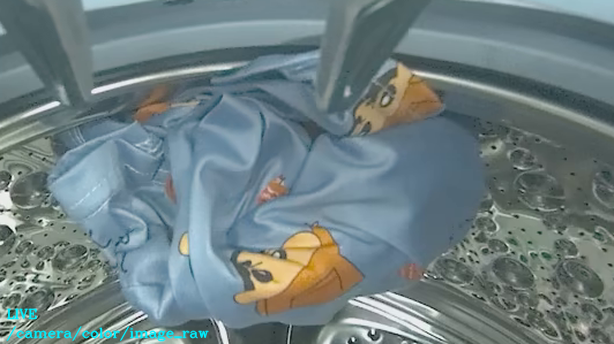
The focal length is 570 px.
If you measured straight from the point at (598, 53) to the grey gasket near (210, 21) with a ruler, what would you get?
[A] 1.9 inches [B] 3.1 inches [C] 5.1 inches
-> C
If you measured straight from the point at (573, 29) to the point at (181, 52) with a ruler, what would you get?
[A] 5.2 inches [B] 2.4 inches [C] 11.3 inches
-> A
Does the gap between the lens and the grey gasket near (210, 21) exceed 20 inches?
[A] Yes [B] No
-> B
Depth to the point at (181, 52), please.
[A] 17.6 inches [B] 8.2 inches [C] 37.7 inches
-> B
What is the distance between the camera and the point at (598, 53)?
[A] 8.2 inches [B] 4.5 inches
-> A
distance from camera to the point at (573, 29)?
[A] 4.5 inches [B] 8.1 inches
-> B
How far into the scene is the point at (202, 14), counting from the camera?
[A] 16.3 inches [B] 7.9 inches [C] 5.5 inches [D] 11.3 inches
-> B
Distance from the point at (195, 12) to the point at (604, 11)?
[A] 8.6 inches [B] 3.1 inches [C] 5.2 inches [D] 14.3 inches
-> C
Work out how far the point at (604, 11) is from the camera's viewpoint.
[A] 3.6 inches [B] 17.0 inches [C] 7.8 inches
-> C
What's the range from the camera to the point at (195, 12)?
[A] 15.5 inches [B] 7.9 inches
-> B
